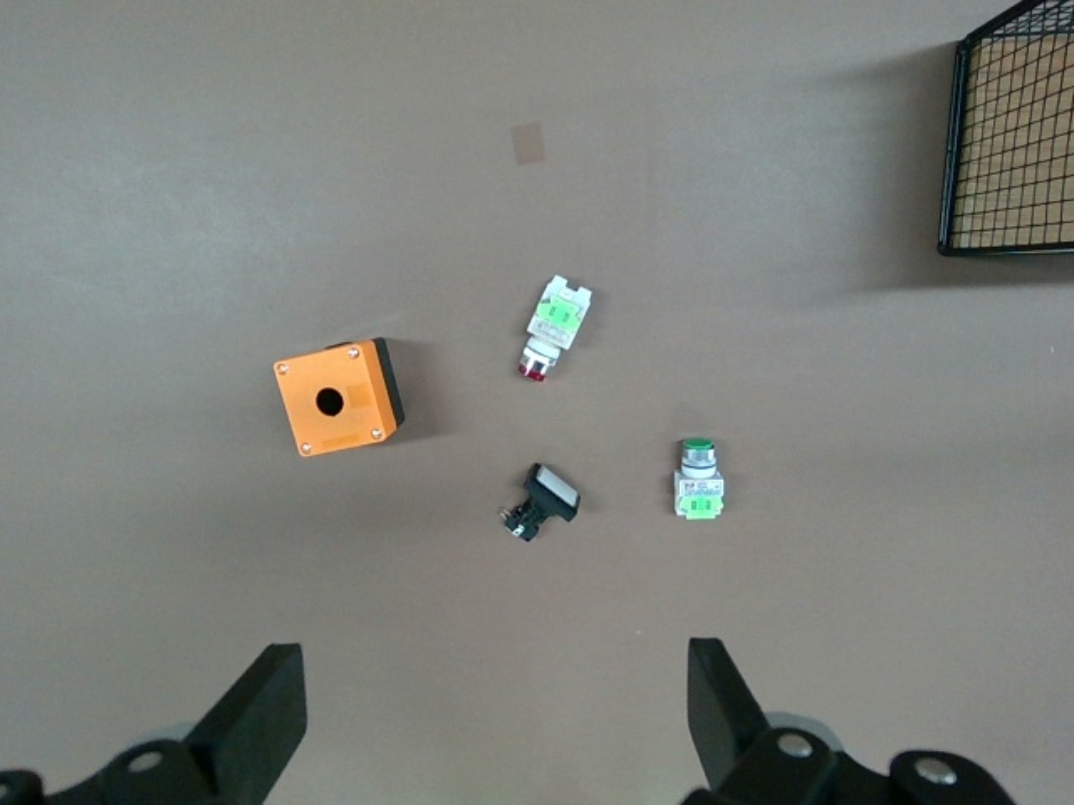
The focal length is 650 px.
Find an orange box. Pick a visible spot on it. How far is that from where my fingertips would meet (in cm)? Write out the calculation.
Where the fingertips would meet: pixel (501, 655), depth ≈ 16.4 cm
Orange box: pixel (338, 389), depth ≈ 49.1 cm
Forward = object depth − fingertip depth = 49.1 − 16.4 = 32.7 cm
Right of the fingertips ≈ -14.4 cm
Down from the fingertips ≈ -7.7 cm
Total distance = √(forward² + right² + down²) = √(32.7² + (-14.4)² + (-7.7)²) = 36.6 cm
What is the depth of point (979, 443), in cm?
54.4
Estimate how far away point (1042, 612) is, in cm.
57.3
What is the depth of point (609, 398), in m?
0.55
